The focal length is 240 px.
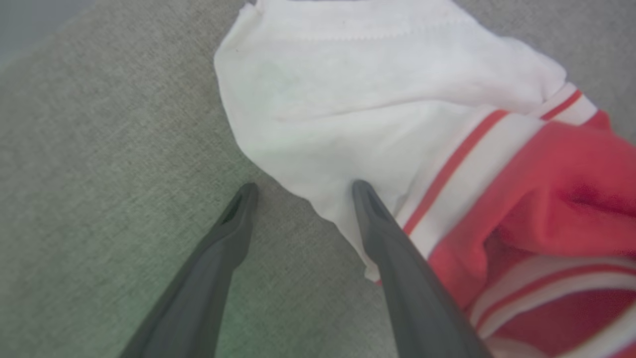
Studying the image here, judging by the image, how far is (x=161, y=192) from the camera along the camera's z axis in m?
0.100

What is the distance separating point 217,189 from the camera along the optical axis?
0.343 feet

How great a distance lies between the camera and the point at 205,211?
0.104 meters

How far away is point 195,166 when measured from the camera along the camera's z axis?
103 millimetres

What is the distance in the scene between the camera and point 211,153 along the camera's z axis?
0.103m
